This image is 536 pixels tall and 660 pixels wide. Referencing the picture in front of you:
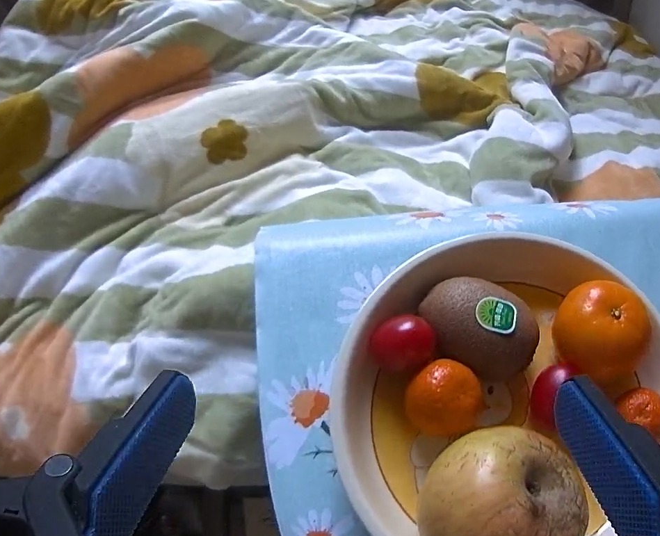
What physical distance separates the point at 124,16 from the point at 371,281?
0.699m

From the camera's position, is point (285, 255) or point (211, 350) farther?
point (211, 350)

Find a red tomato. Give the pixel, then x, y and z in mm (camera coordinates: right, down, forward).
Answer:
[401,343], at (33, 35, 197)

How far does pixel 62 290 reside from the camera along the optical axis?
18.72 inches

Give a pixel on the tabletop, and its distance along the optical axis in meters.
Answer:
(311,273), 0.263 meters

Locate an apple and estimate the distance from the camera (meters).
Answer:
[502,506], 0.123 meters

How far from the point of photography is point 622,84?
2.285 feet

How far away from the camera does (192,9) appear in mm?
597

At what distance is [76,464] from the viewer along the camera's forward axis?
0.071m

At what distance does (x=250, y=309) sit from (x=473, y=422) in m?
0.266

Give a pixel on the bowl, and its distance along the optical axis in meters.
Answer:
(519, 249), 0.230 meters

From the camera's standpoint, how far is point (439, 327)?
0.204 metres

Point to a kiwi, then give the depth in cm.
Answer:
(478,318), 19.6 cm

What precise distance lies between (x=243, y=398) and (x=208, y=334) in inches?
2.86

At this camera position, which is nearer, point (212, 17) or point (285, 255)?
point (285, 255)

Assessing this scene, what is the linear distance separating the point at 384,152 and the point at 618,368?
445 mm

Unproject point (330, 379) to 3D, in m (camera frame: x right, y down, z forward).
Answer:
(-0.001, 0.060, 0.227)

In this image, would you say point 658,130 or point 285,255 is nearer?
point 285,255

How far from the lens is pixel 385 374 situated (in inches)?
8.51

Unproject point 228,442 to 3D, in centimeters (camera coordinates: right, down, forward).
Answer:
(-9.8, 16.3, 37.1)

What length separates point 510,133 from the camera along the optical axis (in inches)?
19.31

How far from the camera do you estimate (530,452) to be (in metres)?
0.143
